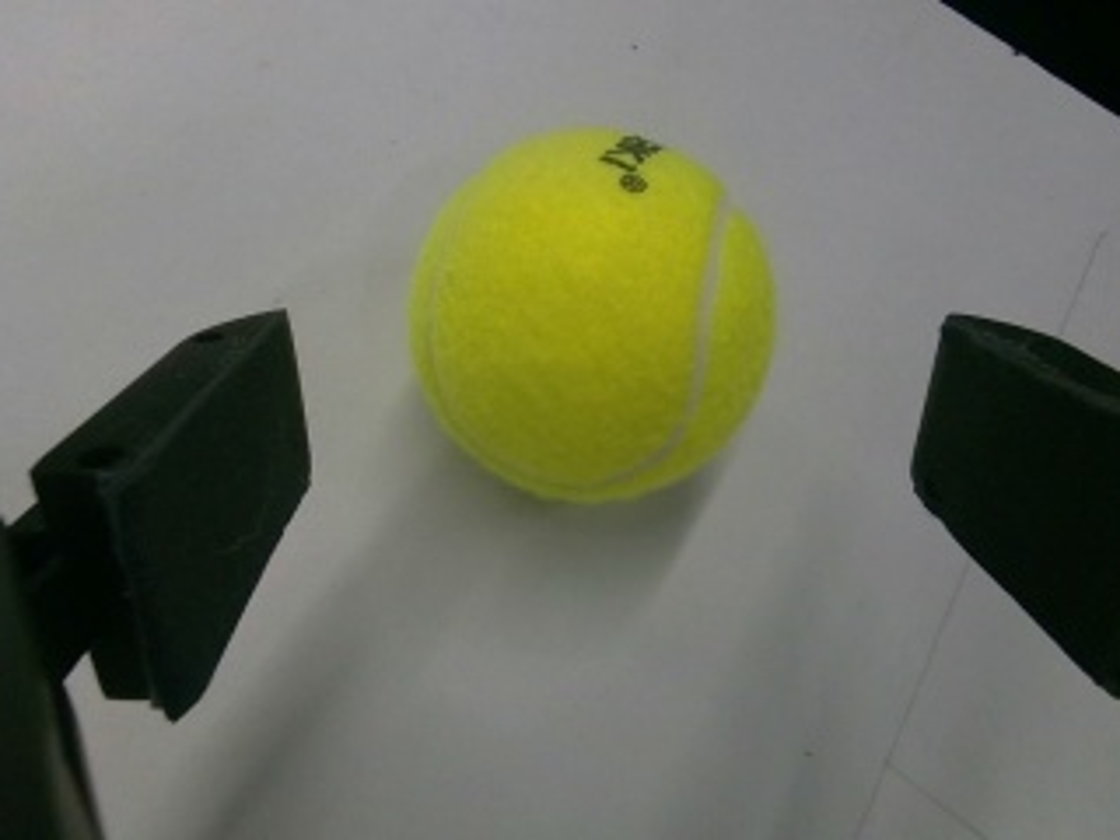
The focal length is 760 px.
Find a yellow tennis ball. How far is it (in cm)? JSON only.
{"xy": [593, 313], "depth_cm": 11.2}
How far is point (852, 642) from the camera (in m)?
0.164
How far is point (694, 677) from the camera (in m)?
0.153
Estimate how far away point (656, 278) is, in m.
0.113
